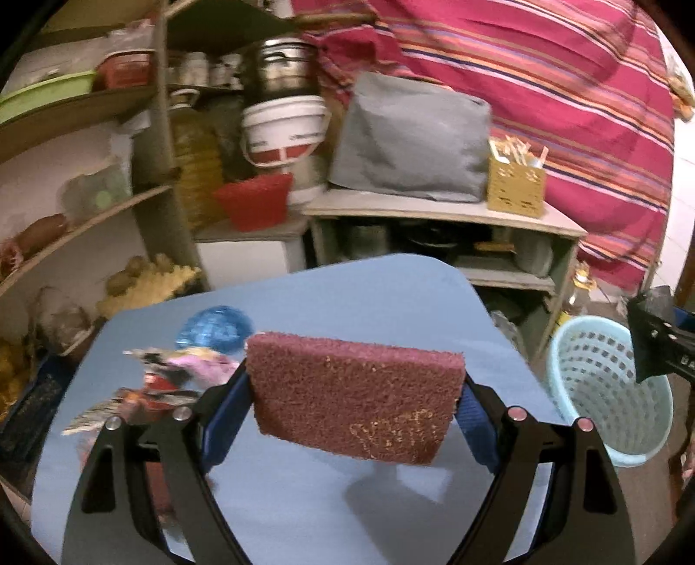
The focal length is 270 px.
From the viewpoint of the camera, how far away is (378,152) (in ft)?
2.251

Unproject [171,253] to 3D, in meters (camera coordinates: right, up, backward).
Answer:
(-0.556, 0.099, -0.704)

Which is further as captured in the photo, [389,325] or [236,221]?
[236,221]

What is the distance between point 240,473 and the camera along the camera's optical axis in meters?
0.192

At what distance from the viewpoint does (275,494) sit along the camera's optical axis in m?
0.176

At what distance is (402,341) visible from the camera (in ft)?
1.082

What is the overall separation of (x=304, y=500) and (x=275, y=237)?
1.908 ft

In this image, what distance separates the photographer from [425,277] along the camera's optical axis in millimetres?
448

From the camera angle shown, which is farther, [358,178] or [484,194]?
[358,178]

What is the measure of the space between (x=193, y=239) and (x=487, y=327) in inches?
30.58

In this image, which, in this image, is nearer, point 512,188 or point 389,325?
point 389,325

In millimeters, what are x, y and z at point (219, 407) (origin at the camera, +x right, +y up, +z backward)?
(-42, -40, -73)

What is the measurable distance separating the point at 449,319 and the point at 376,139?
21.37 inches

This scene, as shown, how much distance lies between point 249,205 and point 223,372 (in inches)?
19.15

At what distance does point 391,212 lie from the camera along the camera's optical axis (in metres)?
0.614

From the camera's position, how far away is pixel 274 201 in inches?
25.59

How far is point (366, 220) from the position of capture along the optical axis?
78.8 centimetres

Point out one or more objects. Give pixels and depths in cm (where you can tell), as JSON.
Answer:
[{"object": "blue table", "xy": [339, 295], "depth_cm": 42.6}, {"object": "pale blue perforated plastic basket", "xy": [608, 391]}]
